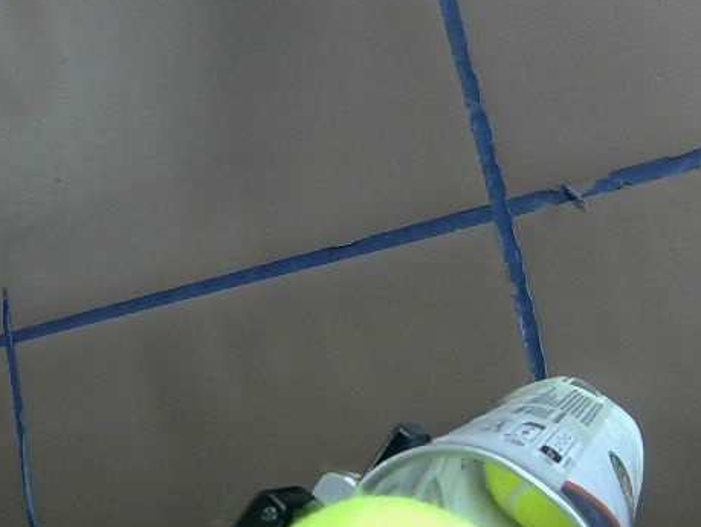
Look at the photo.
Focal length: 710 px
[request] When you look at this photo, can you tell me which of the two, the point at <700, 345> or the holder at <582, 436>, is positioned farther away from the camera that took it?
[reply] the point at <700, 345>
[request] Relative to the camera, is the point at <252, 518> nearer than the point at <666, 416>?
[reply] yes
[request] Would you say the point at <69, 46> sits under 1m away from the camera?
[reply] yes
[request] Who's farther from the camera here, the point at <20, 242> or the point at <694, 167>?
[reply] the point at <20, 242>
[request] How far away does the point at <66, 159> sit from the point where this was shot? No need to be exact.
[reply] 0.53m
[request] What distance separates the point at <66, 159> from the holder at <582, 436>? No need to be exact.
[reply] 0.44m
